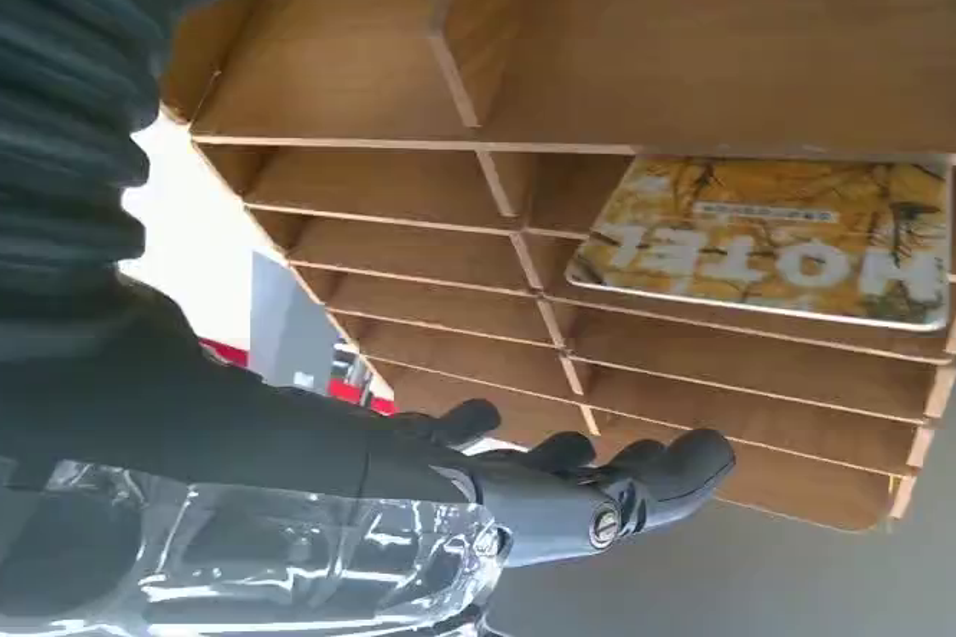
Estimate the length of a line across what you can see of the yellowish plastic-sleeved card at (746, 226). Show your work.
True size: about 4.9 cm
Opposite edges: (605, 209), (948, 251)
Apparent size = sqrt((948 - 605)^2 + (251 - 209)^2) = 346 px
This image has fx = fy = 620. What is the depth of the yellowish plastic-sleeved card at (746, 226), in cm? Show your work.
Depth = focal length * true size / apparent size = 620 * 4.9 / 346 = 8.8 cm
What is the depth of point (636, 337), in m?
0.17
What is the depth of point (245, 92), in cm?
16.2
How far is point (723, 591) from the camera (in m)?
0.33
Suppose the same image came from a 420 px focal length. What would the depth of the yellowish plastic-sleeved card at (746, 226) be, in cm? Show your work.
Depth = focal length * true size / apparent size = 420 * 4.9 / 346 = 5.9 cm
